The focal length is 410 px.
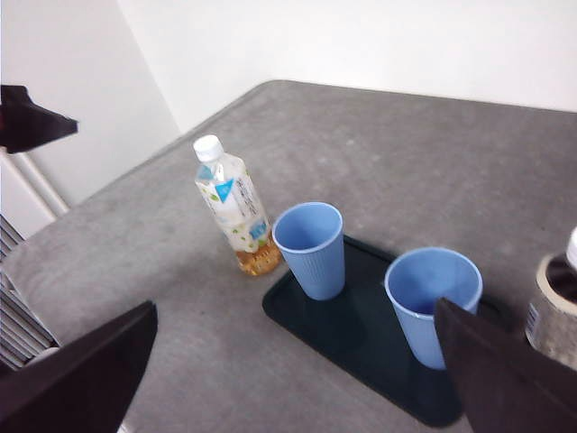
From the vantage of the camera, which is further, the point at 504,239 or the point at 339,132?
the point at 339,132

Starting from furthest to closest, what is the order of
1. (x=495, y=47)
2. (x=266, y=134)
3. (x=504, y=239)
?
(x=266, y=134)
(x=495, y=47)
(x=504, y=239)

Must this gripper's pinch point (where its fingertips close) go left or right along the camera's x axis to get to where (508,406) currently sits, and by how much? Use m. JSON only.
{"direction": "right", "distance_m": 0.044}

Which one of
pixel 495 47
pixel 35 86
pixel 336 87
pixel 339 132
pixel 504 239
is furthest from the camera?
pixel 35 86

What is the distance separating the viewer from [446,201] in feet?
1.945

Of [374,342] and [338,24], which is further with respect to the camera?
[338,24]

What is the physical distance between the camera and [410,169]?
2.193 feet

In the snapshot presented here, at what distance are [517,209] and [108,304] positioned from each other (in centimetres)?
60.4

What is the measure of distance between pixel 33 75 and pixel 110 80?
22.5 cm

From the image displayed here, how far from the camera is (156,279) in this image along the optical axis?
636 millimetres

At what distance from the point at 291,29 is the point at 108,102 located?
0.751m

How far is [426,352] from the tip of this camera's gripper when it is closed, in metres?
0.319

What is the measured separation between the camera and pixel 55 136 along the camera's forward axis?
349mm

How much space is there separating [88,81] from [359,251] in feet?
3.755

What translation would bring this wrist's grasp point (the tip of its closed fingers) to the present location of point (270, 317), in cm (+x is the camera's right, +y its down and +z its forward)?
(-3.3, 10.1, 39.7)

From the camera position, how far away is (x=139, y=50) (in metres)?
1.399

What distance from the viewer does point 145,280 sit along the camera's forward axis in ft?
2.093

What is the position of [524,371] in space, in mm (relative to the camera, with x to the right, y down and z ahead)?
(45, 31, 81)

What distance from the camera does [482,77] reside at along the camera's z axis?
28.81 inches

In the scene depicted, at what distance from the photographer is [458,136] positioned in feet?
2.298

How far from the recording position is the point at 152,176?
0.878 metres

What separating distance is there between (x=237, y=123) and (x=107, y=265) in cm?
44.7

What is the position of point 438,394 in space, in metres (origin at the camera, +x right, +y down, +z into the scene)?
(0.140, 0.176, 0.400)

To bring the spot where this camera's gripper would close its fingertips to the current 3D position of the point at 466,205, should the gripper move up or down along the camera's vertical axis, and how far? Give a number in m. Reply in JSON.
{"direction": "up", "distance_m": 0.044}

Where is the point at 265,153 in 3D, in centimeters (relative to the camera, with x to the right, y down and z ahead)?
(-6.2, -12.5, 82.6)

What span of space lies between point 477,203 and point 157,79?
125.2 cm
